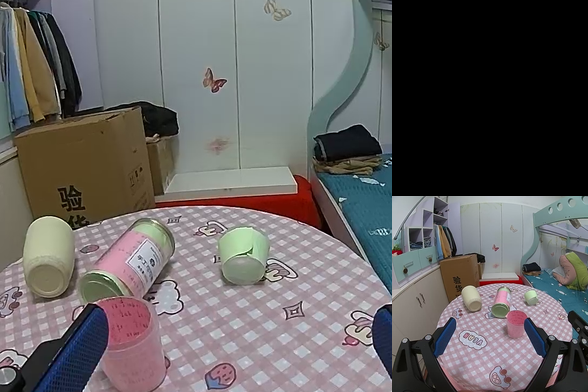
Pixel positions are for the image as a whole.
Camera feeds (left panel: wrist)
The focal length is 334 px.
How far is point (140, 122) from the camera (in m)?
1.29
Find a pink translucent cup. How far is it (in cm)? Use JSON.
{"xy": [133, 347], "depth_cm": 23.0}
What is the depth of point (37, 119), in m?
1.16
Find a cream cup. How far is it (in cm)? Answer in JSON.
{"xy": [48, 255], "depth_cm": 36.0}
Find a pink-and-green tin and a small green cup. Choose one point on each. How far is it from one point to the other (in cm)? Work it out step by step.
Pink-and-green tin: at (129, 260), depth ≈ 34.5 cm
Small green cup: at (243, 254), depth ≈ 36.7 cm
Difference in the image plane ≈ 12.4 cm
Depth difference = 36.7 − 34.5 = 2.2 cm
Distance = √(difference in the image plane² + depth difference²) = √(12.4² + 2.2²) = 12.6 cm
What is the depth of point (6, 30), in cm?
97.7
